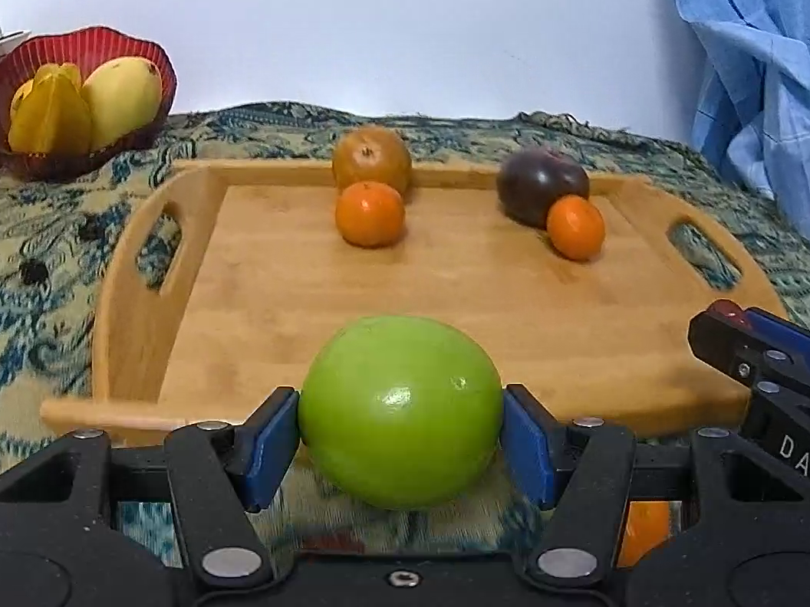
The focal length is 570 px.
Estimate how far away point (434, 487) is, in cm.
13.1
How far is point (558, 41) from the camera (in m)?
0.756
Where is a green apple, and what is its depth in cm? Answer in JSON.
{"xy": [400, 412], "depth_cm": 12.8}
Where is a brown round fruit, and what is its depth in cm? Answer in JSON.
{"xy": [372, 159], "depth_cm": 37.1}
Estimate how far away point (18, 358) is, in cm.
24.6
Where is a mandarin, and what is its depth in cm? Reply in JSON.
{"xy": [370, 224], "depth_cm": 33.7}
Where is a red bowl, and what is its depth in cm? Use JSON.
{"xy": [23, 152], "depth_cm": 43.3}
